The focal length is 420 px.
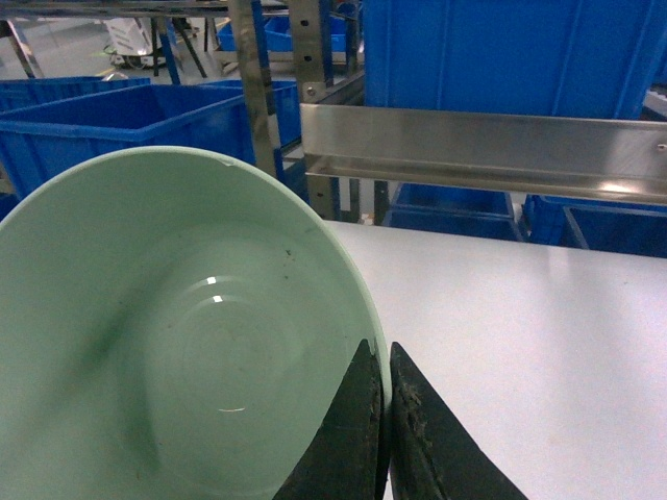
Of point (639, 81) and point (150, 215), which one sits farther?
point (639, 81)

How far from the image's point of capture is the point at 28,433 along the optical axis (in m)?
0.12

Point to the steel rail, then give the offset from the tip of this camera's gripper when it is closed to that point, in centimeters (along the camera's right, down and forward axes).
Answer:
(479, 146), offset (16.6, -16.7, 43.1)

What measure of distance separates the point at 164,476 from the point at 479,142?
0.51 m

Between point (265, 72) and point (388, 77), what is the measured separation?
0.788 ft

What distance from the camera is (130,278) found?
0.14 meters

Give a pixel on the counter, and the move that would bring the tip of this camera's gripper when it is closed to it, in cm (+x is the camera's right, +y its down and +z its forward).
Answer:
(521, 333), offset (19.7, 6.3, 37.8)

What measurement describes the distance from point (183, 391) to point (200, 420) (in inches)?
0.44

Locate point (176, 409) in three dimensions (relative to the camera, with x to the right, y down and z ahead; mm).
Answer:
(-56, 51, 140)

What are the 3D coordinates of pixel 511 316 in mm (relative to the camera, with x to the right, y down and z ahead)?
(203, 69, 502)

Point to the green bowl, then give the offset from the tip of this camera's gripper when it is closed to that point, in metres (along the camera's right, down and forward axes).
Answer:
(167,333), offset (-0.069, 0.003, 0.042)

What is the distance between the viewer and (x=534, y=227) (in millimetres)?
1310

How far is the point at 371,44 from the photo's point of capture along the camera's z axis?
20.40 inches

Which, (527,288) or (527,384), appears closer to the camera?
(527,384)

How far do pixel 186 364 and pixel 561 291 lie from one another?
51.2 cm

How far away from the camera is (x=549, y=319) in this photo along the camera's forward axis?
1.623 ft

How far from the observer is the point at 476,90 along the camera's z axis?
1.684ft

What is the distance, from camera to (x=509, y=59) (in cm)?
48.6

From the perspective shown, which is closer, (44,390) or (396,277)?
(44,390)

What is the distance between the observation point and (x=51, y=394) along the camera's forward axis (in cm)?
13.0
